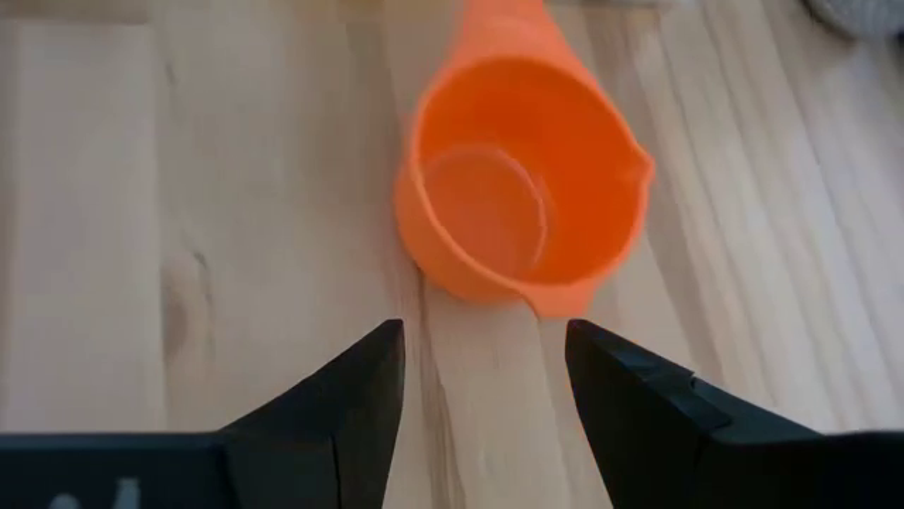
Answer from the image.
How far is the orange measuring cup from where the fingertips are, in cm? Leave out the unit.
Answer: 11.8
